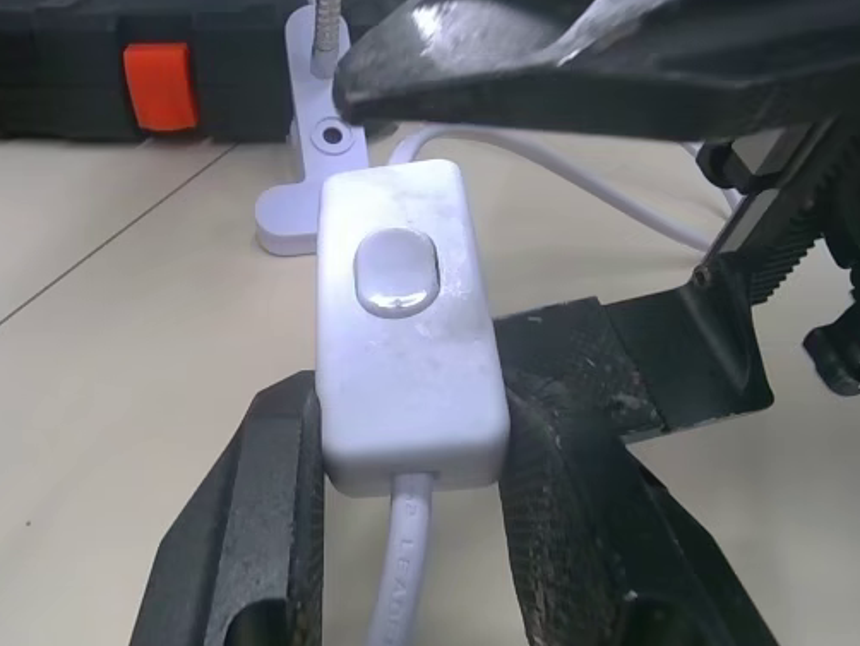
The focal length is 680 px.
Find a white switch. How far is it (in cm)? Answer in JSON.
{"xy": [394, 257], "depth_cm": 9.5}
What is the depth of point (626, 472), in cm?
6.8
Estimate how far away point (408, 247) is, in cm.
9.5
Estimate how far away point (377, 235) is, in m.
0.097
